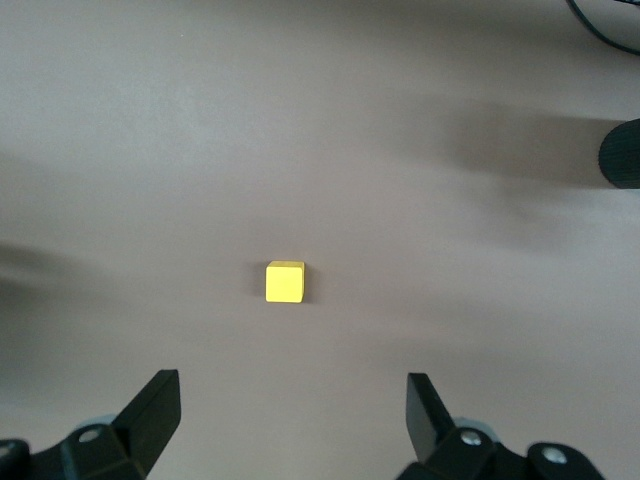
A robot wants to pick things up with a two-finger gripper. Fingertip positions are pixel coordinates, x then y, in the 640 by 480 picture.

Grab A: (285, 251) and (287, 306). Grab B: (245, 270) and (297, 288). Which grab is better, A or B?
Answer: A

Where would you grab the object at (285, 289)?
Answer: [[263, 279], [311, 279]]

